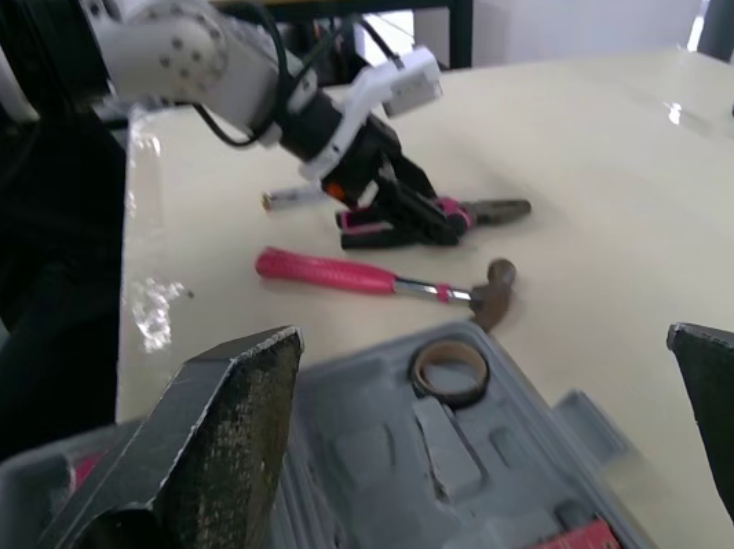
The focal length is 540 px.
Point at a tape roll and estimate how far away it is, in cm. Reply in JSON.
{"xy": [444, 351], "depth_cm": 30.6}
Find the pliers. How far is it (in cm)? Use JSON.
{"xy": [365, 229], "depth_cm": 40.2}
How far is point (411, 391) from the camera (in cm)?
29.3
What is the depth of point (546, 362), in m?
0.322
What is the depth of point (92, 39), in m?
0.274
